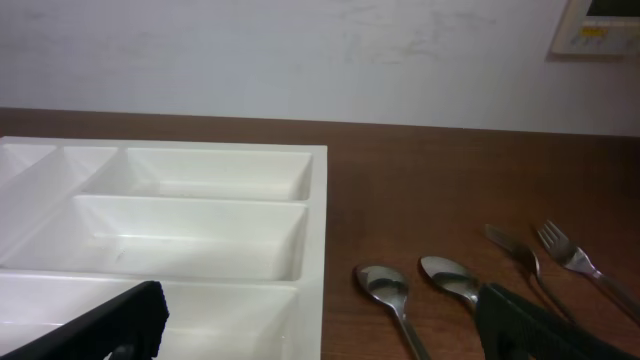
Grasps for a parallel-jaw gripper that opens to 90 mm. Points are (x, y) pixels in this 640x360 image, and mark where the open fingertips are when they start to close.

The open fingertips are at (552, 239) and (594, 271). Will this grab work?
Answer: No

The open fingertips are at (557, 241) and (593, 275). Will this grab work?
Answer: No

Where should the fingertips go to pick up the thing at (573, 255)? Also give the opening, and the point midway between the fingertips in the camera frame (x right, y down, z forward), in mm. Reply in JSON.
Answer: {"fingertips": [[553, 259], [595, 256]], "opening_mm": 47, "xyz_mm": [266, 82, 332]}

